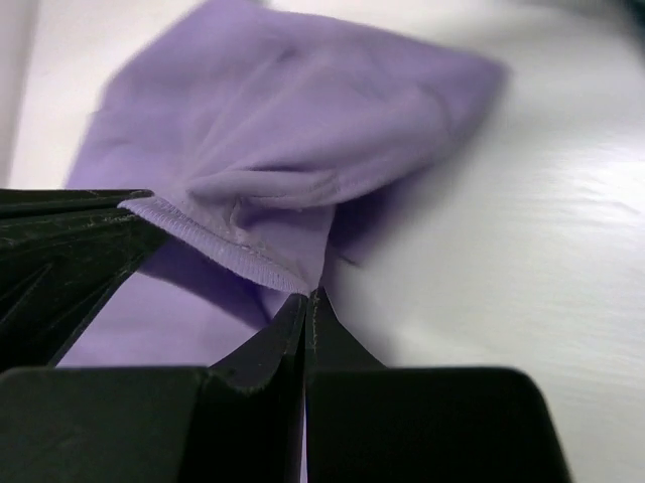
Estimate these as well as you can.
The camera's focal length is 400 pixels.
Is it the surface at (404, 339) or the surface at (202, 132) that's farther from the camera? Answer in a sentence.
The surface at (202, 132) lies farther out.
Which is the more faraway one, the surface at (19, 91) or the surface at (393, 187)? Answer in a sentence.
The surface at (19, 91) is further away.
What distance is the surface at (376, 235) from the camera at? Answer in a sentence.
It's roughly 24.1 centimetres from the lens.
